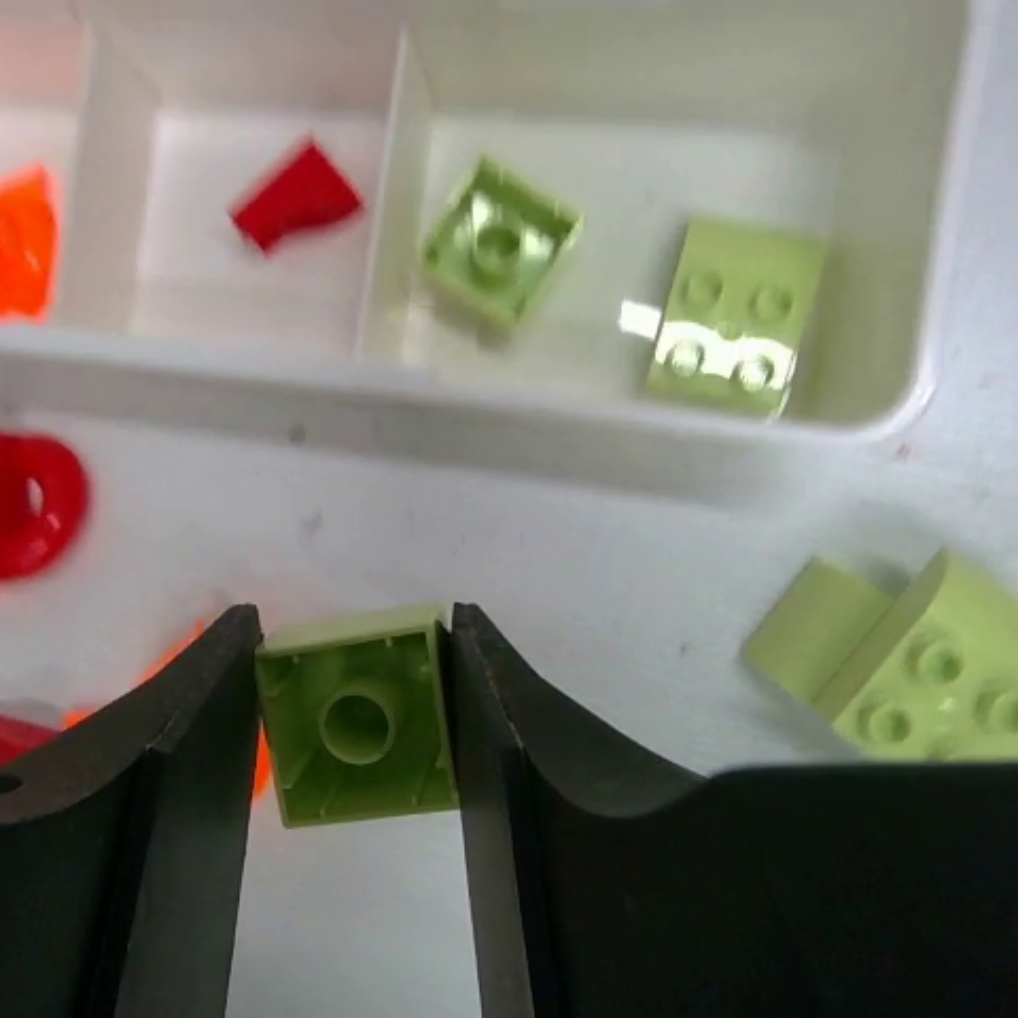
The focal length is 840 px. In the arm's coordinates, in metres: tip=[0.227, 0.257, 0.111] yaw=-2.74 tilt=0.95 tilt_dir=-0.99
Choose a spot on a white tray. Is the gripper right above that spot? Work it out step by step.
White tray: pixel (804, 115)
Going straight down, the gripper lands at: (358, 623)
Gap right in the picture ≈ 0.095 m
Gap up in the picture ≈ 0.121 m
Picture right, in the arm's axes = (cos(yaw), sin(yaw)) = (cos(-2.74), sin(-2.74)) = (-0.920, -0.391)
Picture up, in the arm's axes = (-sin(yaw), cos(yaw)) = (0.391, -0.920)
Move = gap right × picture right + gap up × picture up = 0.095 × (-0.920, -0.391) + 0.121 × (0.391, -0.920) = (-0.040, -0.148) m
New position = tip + move = (0.227, 0.257) + (-0.040, -0.148) = (0.187, 0.109) m
Length of the move = √((-0.040)² + (-0.148)²) = 0.153 m
Lined up (within 0.02 m)? 0.153 ≥ 0.02, so no
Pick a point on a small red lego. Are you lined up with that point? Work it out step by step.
Small red lego: pixel (306, 191)
Going straight down, the gripper lands at: (358, 623)
Gap right in the picture ≈ -0.033 m
Gap up in the picture ≈ 0.111 m
Picture right, in the arm's axes = (cos(yaw), sin(yaw)) = (cos(-2.74), sin(-2.74)) = (-0.920, -0.391)
Picture up, in the arm's axes = (-sin(yaw), cos(yaw)) = (0.391, -0.920)
Move = gap right × picture right + gap up × picture up = -0.033 × (-0.920, -0.391) + 0.111 × (0.391, -0.920) = (0.074, -0.089) m
New position = tip + move = (0.227, 0.257) + (0.074, -0.089) = (0.301, 0.168) m
Length of the move = √(0.074² + (-0.089)²) = 0.116 m
Lined up (within 0.02 m)? 0.116 ≥ 0.02, so no
